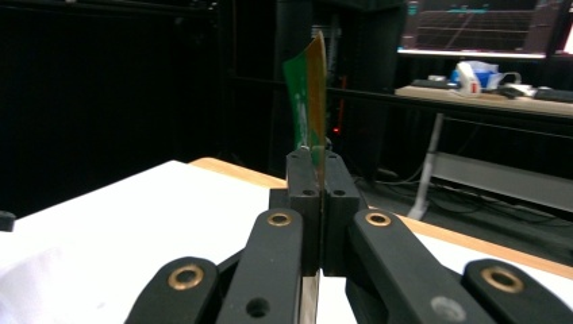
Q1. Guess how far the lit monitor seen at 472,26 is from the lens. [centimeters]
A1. The camera is 135.6 cm from the lit monitor seen at 472,26.

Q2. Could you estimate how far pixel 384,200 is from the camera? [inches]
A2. The depth is 74.8 in.

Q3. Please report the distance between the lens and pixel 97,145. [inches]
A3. 47.7 in or so.

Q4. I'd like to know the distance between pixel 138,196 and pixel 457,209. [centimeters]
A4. They're about 183.1 cm apart.

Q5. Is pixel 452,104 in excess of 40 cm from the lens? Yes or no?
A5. Yes

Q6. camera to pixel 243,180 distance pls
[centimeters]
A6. About 66.1 cm from the camera.

